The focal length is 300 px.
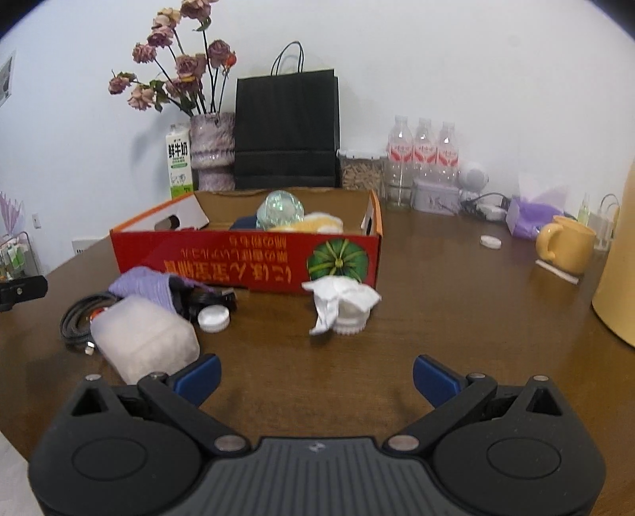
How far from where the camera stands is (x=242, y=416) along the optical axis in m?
0.178

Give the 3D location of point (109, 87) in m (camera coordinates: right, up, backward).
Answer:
(-0.567, 0.541, -0.508)

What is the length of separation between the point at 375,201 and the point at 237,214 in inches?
10.05

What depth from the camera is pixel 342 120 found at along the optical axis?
2.265ft

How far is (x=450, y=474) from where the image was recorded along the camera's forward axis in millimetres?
43

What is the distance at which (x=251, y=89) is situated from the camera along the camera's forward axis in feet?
1.945

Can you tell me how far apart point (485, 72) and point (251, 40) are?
2.128ft

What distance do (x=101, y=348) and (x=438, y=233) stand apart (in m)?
0.519

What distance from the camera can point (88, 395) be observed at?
0.214 ft

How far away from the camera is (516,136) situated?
60.5cm

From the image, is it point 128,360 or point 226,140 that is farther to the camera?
point 226,140

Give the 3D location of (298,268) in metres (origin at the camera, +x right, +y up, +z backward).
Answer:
(-0.020, 0.018, -0.292)

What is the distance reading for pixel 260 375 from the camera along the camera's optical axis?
21.2 centimetres

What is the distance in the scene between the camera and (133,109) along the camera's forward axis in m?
0.732

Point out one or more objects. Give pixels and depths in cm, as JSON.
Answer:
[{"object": "yellow mug", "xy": [568, 244], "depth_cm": 36.4}, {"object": "crumpled white tissue", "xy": [340, 296], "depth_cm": 23.8}, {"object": "translucent plastic tub", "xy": [145, 341], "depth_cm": 17.9}]

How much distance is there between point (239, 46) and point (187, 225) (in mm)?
598

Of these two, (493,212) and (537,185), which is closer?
(537,185)
